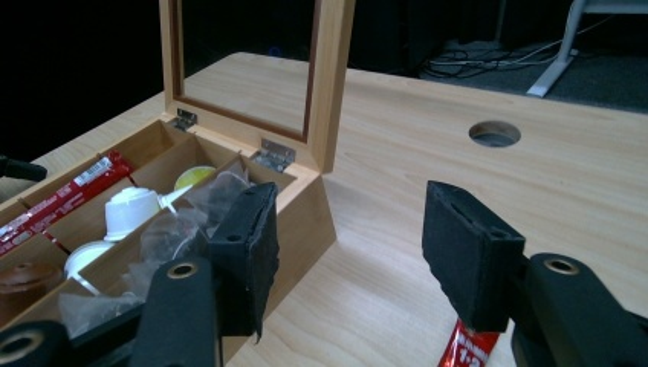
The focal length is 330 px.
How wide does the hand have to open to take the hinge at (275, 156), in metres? 0.020 metres
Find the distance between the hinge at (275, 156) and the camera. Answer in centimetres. 26.3 centimetres
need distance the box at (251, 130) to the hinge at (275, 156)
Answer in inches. 1.4 inches
